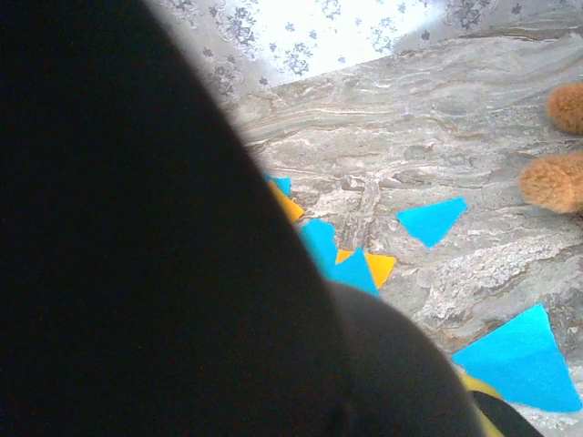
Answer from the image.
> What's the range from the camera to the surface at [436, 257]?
around 32.3 cm
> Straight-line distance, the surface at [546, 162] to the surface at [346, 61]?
around 30.8 cm
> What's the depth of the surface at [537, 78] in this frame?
around 40.6 cm
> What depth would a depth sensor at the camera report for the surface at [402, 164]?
around 39.0 cm
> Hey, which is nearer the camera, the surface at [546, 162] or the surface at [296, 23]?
the surface at [546, 162]
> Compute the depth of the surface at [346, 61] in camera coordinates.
around 50.3 cm
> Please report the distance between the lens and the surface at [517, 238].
around 31.3 cm
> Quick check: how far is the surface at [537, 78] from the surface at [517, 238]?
around 21.8 cm
